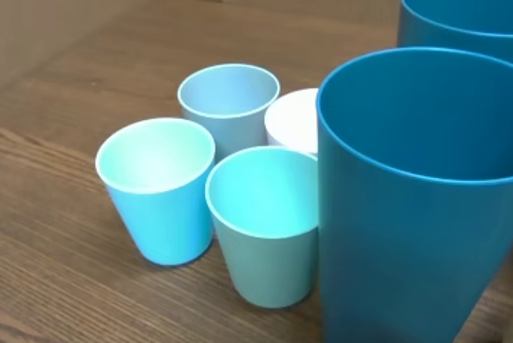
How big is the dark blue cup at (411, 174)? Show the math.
Actual size ≈ 14.4 cm
Edges: (324, 316), (485, 55)
Apparent size = sqrt((485 - 324)^2 + (316 - 55)^2) = 307 px
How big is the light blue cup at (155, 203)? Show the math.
Actual size ≈ 10.0 cm
Edges: (155, 119), (155, 262)
Apparent size = 262 - 119 = 143 px
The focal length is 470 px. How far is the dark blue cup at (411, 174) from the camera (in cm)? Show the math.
Distance from the camera = focal length * actual size / apparent size = 470 * 14.4 / 307 = 22.0 cm
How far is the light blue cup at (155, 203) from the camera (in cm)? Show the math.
Distance from the camera = focal length * actual size / apparent size = 470 * 10.0 / 143 = 32.9 cm
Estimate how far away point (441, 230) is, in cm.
15.9
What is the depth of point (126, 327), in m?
0.31
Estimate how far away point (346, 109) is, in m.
0.21
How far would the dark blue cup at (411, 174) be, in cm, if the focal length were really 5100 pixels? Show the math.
Distance from the camera = focal length * actual size / apparent size = 5100 * 14.4 / 307 = 239.2 cm
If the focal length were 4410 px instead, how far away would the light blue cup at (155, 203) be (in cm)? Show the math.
Distance from the camera = focal length * actual size / apparent size = 4410 * 10.0 / 143 = 308.4 cm
